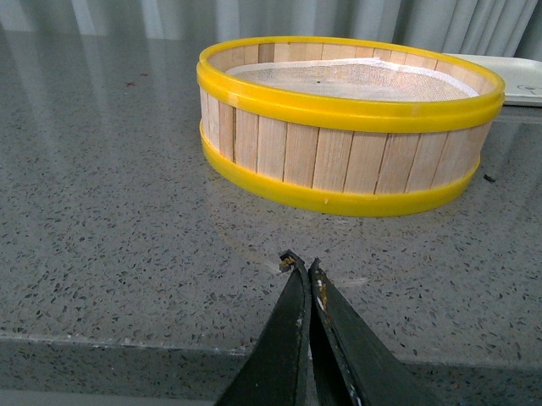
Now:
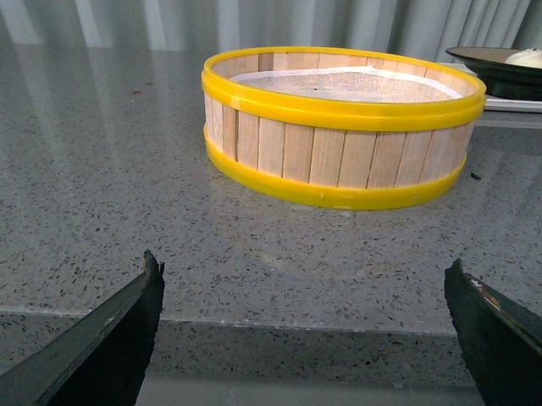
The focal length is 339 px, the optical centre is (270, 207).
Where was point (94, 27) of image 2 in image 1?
[88, 14]
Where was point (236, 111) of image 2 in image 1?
[234, 108]
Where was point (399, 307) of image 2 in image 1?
[412, 332]
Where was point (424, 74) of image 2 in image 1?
[435, 67]
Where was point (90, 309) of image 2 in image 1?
[69, 334]
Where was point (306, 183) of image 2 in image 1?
[310, 187]
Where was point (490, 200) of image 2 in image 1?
[506, 206]
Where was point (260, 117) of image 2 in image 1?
[259, 115]
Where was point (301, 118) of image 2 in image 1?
[304, 118]
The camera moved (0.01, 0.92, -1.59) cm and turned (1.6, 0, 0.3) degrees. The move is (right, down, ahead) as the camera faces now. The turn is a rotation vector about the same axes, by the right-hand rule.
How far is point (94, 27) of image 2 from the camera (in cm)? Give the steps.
In image 1: (88, 14)
Lens distortion: small
Corrected for the turn = (88, 14) rotated by (-1.6, 0, -0.3) degrees = (90, 27)
Shift in x = 90 − 94 = -4 px, too small to triangulate
Depth ≈ 69.6 cm
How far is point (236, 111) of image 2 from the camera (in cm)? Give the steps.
In image 1: (234, 108)
Lens distortion: small
Corrected for the turn = (234, 108) rotated by (-1.6, 0, -0.3) degrees = (234, 118)
Shift in y = 118 − 111 = 7 px, too small to triangulate
Depth ≈ 21.0 cm
